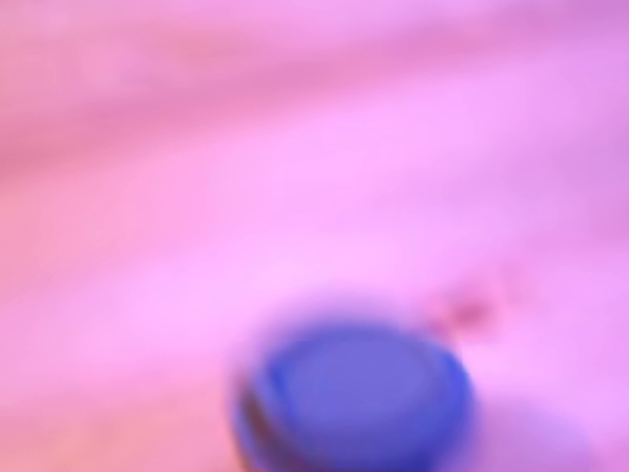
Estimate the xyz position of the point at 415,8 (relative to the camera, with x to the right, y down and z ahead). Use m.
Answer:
(0.037, -0.082, 0.332)

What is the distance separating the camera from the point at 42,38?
1.090 ft

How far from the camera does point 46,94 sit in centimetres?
29.7

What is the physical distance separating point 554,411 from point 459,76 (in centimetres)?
14.3

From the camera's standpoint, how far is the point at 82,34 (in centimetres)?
33.3

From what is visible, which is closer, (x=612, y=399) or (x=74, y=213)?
(x=612, y=399)

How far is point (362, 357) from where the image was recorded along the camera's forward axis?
0.437 ft

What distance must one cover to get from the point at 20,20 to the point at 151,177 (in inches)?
5.00

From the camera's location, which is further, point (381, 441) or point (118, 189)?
point (118, 189)

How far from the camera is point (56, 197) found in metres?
0.249

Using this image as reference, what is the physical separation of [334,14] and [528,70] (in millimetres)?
80

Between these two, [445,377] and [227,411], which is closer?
[445,377]

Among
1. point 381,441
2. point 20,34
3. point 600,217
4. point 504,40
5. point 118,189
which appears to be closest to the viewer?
point 381,441

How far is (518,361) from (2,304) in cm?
12.0

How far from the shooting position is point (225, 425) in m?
0.178

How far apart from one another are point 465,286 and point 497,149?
60mm

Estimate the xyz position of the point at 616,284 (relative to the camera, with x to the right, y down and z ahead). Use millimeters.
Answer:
(69, 11, 204)

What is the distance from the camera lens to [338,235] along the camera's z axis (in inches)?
8.93

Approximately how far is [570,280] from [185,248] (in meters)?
0.094

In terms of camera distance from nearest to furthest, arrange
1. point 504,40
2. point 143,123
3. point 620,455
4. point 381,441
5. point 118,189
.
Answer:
point 381,441
point 620,455
point 118,189
point 143,123
point 504,40

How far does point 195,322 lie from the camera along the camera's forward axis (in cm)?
20.4

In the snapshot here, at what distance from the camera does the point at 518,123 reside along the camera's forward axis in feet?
0.866

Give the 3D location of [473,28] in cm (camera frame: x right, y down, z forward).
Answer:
(5.5, -7.1, 31.5)
